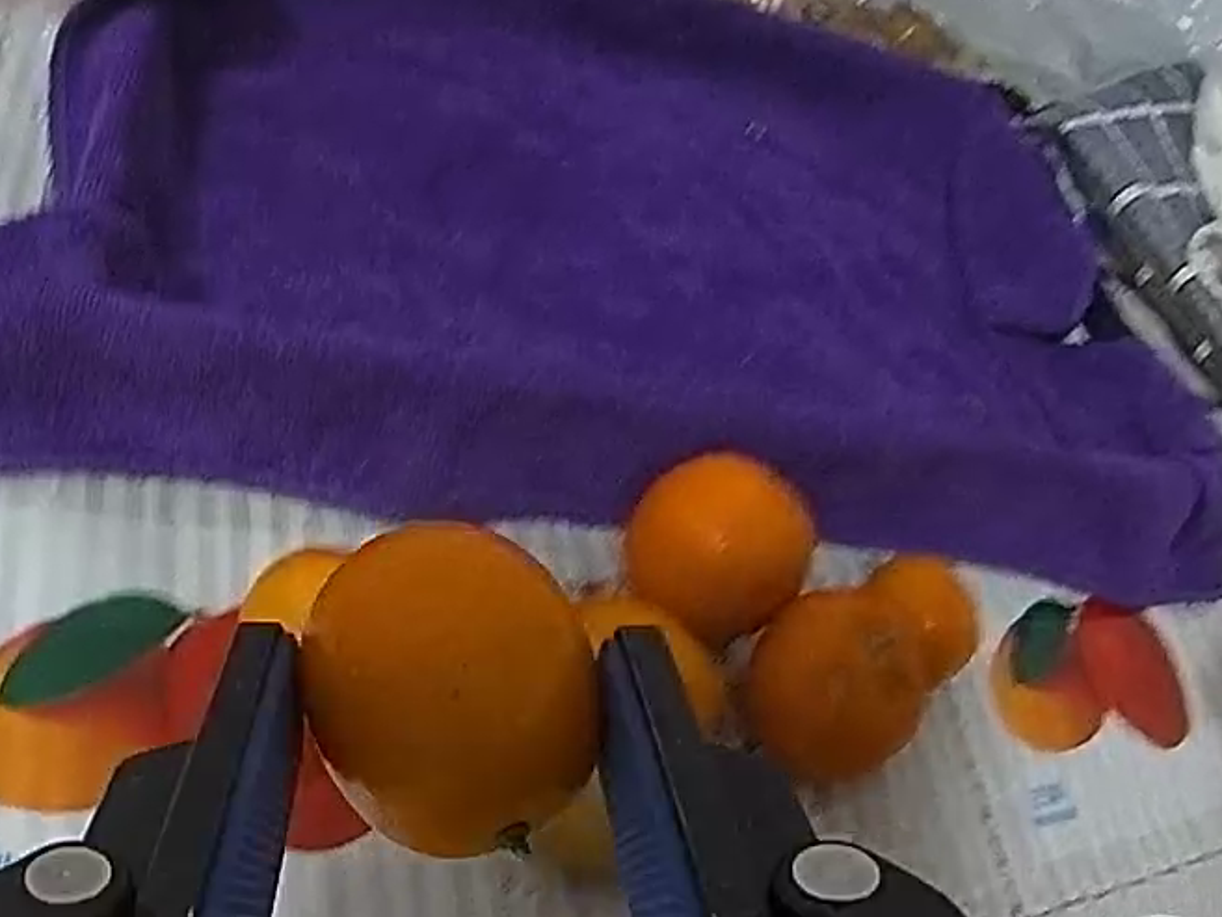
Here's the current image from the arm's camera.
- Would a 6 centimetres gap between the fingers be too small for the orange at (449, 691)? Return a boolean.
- false
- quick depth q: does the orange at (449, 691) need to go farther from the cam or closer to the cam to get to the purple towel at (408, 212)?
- farther
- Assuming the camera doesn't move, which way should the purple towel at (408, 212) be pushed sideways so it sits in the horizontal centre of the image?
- right
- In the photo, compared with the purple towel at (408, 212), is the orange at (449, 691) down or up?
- down
